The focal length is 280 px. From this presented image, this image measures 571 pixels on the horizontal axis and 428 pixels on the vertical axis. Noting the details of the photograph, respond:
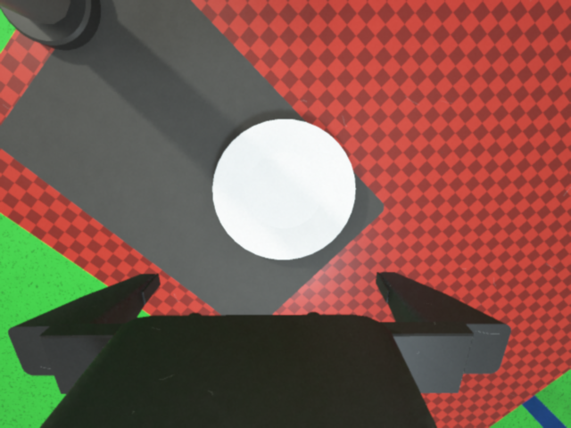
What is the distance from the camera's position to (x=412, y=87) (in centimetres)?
32.8

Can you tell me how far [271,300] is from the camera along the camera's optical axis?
0.40m

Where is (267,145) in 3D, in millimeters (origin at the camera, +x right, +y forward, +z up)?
(-22, 328, 80)

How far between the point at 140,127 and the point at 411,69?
32.2 cm

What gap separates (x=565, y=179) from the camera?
369 millimetres

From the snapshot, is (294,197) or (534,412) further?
(534,412)

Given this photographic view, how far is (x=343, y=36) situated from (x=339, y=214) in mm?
202

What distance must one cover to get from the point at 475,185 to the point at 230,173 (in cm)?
31.6

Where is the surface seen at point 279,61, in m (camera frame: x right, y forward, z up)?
(-0.007, 0.313, 0.172)

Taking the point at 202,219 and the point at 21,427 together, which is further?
the point at 21,427

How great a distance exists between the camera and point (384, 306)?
0.41 m

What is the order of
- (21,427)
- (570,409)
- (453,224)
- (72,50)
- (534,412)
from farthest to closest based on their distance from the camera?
1. (570,409)
2. (21,427)
3. (534,412)
4. (453,224)
5. (72,50)

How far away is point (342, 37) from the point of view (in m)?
0.31

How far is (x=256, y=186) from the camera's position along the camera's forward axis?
34.6 centimetres

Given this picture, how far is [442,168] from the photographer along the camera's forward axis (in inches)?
14.05

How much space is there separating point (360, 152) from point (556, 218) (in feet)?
0.97

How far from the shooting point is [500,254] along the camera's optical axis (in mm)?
395
